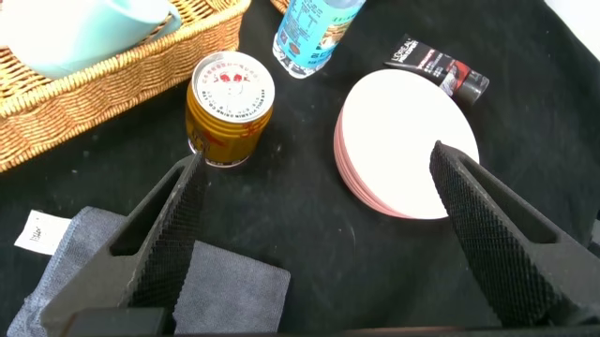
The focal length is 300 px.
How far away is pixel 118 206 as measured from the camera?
9.77 inches

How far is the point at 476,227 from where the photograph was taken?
0.301 feet

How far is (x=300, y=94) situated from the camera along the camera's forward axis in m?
0.34

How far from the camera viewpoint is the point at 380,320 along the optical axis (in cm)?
28.2

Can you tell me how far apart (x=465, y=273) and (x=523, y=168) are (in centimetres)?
19.6

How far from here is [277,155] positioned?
30.7 centimetres

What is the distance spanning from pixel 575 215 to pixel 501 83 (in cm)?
21.4

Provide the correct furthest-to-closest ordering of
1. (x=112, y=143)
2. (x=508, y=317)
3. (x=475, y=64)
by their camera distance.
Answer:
(x=475, y=64), (x=112, y=143), (x=508, y=317)

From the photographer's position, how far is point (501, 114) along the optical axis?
1.433 ft

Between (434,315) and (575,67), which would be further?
(575,67)

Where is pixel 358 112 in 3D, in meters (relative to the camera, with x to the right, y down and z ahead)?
(0.059, -0.050, 0.276)

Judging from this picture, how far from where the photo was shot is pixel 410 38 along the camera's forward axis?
1.365 feet

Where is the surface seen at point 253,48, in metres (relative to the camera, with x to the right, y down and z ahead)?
(-0.045, -0.134, 0.338)

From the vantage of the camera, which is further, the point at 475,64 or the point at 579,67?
the point at 579,67

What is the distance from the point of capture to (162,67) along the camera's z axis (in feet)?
0.86

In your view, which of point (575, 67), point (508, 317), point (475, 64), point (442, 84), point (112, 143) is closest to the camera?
point (508, 317)

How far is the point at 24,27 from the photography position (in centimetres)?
20.6

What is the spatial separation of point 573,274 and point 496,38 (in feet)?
1.84

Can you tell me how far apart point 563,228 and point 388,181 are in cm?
32.1

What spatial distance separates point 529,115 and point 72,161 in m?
0.59

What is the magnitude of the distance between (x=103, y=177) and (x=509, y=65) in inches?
22.94

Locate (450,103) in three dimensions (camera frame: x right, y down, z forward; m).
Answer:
(0.158, -0.065, 0.305)
